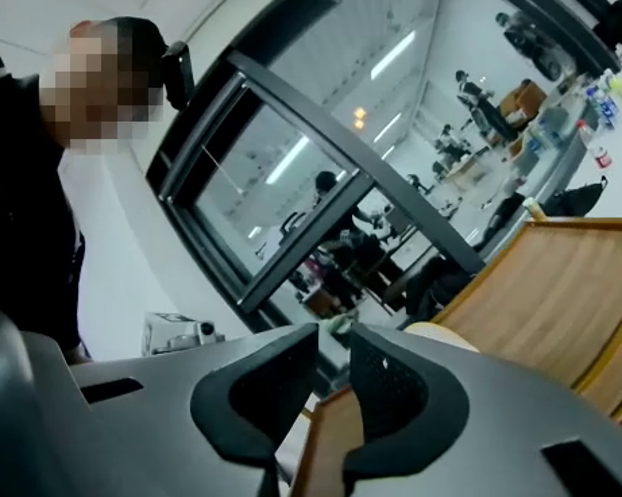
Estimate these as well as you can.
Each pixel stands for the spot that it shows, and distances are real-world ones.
The spot at (x=177, y=249) lies at a distance from the spot at (x=169, y=176) of about 44.2 cm.
From the lens, the spot at (x=313, y=92) is about 263.7 cm away.
From where the picture was taken, the spot at (x=169, y=176) is about 103.1 cm away.
Of the spot at (x=444, y=231) and the spot at (x=194, y=228), the one sitting further away is the spot at (x=194, y=228).
